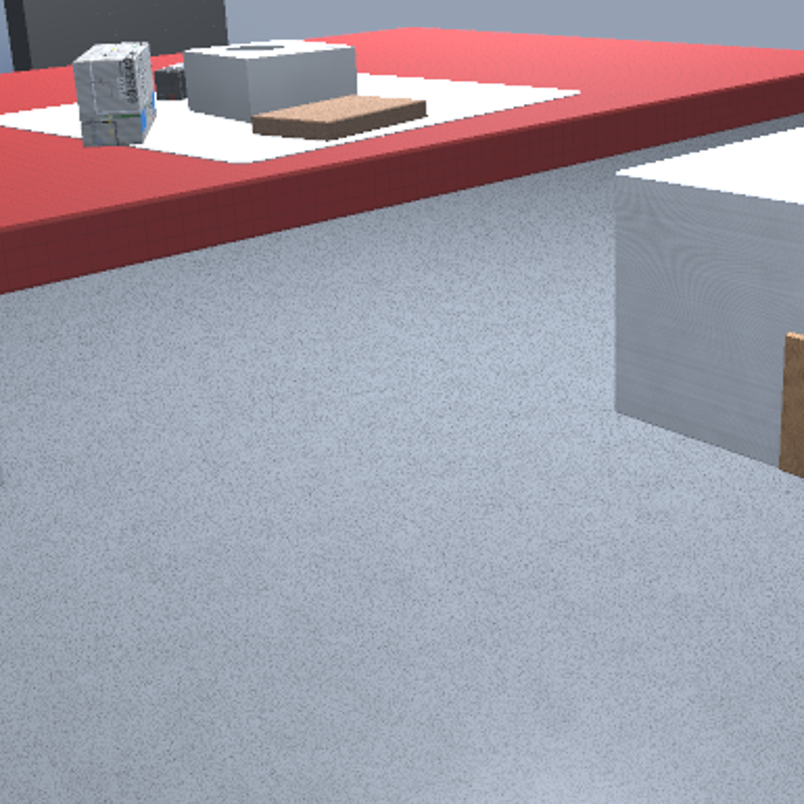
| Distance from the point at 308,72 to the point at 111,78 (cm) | 13.3 |
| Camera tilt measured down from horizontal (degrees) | 22 |
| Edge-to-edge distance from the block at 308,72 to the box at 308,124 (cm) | 1.2 |
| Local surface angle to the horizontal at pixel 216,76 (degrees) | 90 |
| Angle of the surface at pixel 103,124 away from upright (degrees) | 0 |
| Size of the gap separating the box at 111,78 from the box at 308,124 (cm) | 6.1 |
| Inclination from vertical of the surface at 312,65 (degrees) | 0 |
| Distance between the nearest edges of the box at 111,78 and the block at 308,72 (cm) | 2.7 |
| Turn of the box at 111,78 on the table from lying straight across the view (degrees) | 84 |
